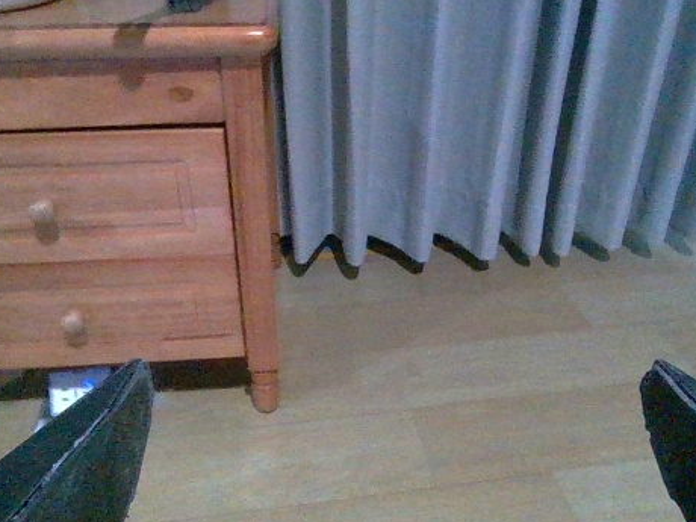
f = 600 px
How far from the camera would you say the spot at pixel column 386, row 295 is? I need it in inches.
42.1in.

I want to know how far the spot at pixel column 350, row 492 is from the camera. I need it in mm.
734mm.

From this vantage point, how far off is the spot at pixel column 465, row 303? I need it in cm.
105.1cm.

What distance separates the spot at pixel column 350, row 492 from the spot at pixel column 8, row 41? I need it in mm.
605mm.

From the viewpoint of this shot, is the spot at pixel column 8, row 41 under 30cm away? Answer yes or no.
No.

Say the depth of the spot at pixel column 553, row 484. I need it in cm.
74.8cm.

